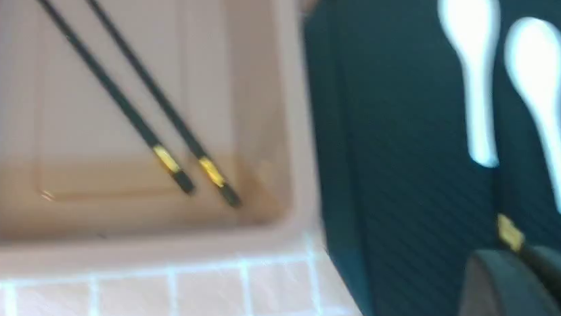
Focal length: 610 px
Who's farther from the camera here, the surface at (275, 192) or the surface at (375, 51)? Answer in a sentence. The farther one is the surface at (375, 51).
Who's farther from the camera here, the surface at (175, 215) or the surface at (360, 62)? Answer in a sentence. The farther one is the surface at (360, 62).
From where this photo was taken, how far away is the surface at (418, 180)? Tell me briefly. About 0.482 meters from the camera.
